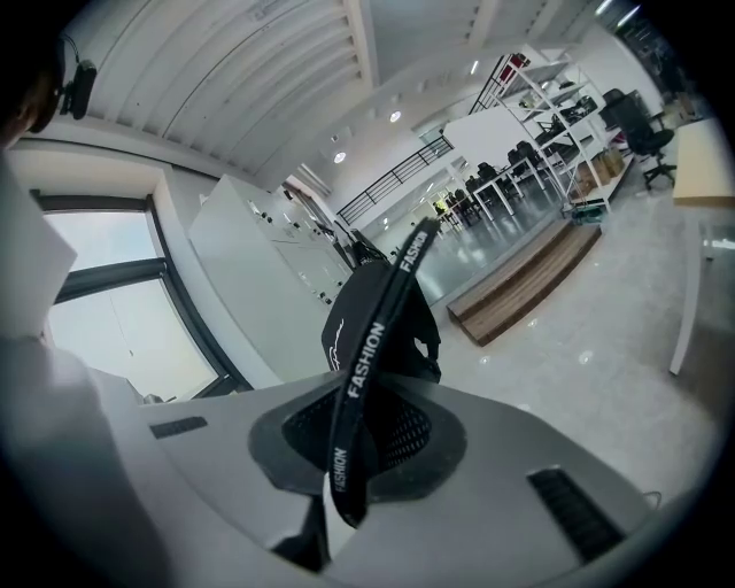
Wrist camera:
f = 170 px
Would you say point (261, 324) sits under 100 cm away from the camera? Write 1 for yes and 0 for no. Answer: 1
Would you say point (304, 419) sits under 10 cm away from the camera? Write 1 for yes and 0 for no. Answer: 1
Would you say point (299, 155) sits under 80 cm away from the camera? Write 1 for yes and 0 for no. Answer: 0
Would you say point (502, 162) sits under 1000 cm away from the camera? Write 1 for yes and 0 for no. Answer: 1
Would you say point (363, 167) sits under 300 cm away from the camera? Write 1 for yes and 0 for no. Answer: 0
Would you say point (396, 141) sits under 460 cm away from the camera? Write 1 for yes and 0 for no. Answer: 0
